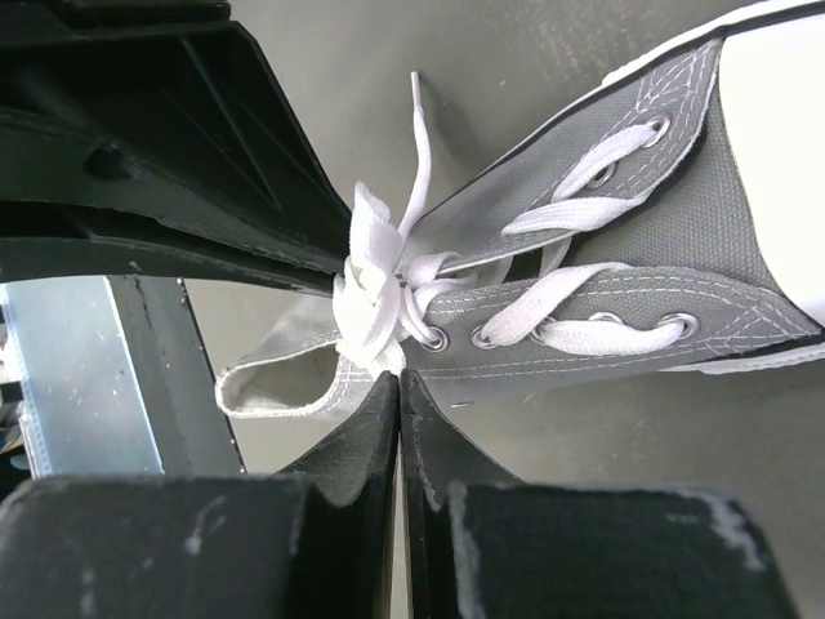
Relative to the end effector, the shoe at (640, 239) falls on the right.
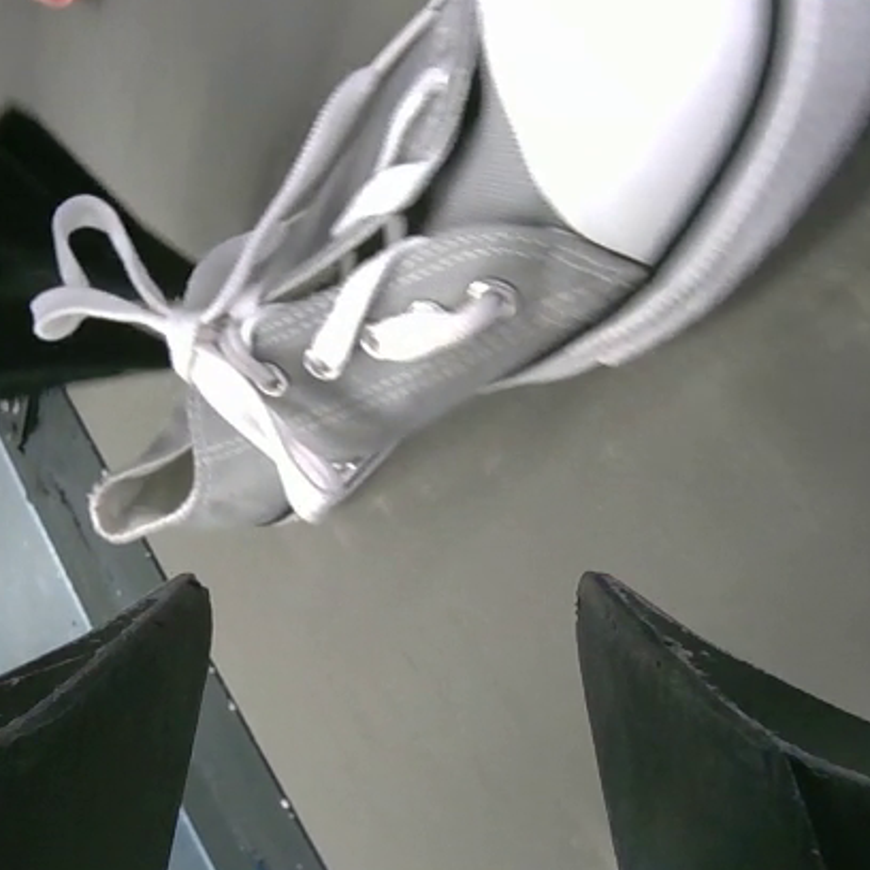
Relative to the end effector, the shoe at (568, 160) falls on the right.
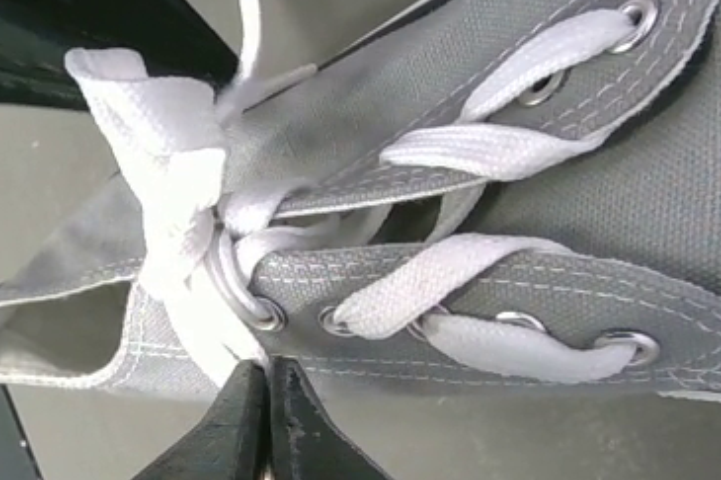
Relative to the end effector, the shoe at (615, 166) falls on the right.
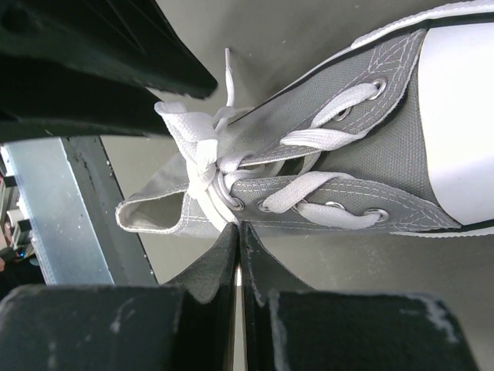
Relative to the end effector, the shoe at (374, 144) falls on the right.
